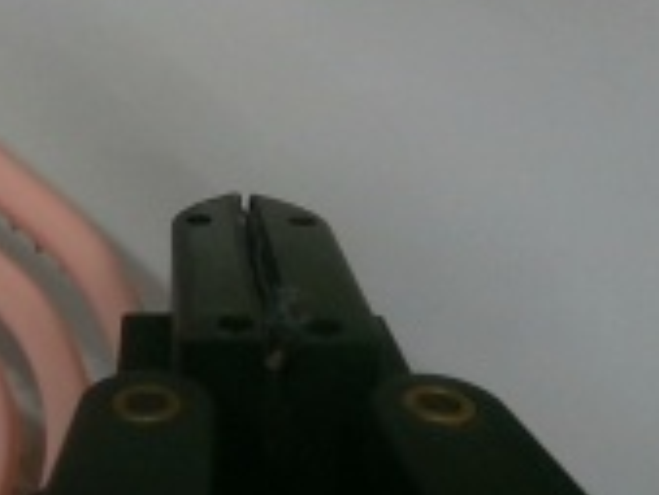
The distance between the lens and pixel (606, 216) is 17 centimeters.
Pixel (321, 142) appears at a camera distance of 16 centimeters.
The distance separating pixel (345, 173) and pixel (606, 216) is roughly 5 centimeters.
Pixel (263, 313) sits 8 centimeters from the camera.
Pixel (216, 309) and pixel (52, 134) sit about 8 centimeters from each other.
The vector from pixel (173, 83) to pixel (263, 313) has a length of 9 centimeters.
